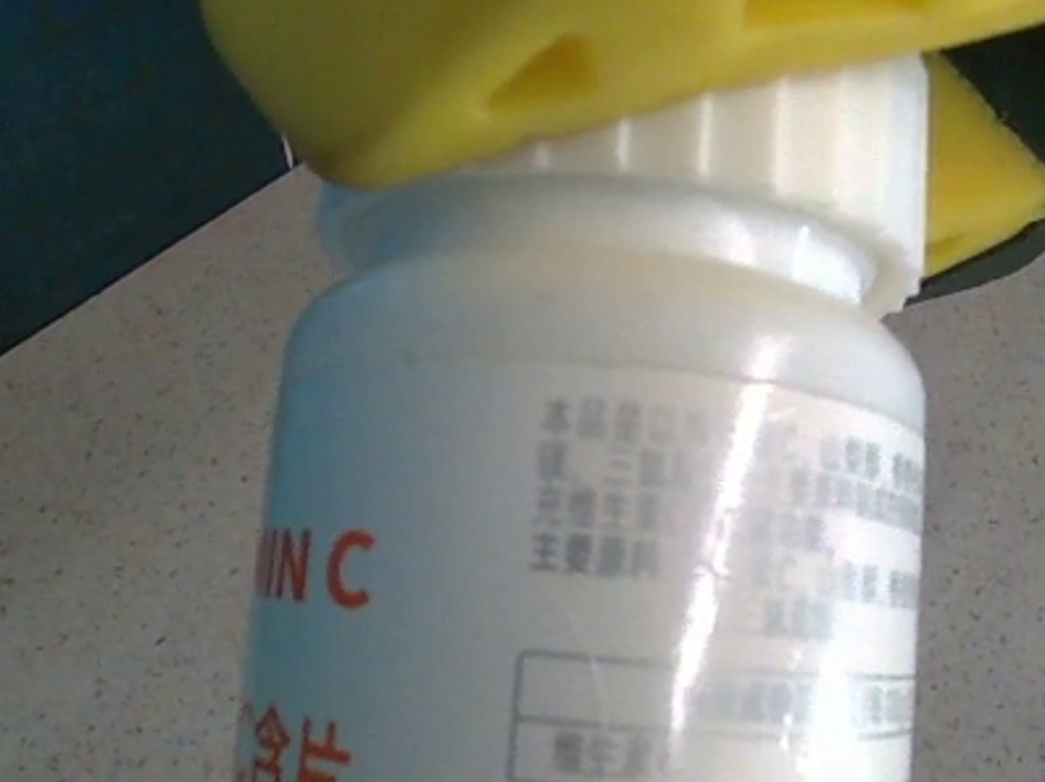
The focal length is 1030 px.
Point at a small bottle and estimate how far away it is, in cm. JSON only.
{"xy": [572, 780], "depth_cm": 5.2}
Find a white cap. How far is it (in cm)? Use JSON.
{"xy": [825, 148], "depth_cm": 5.9}
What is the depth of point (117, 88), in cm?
48.2
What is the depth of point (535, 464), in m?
0.054
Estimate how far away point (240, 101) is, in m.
0.549
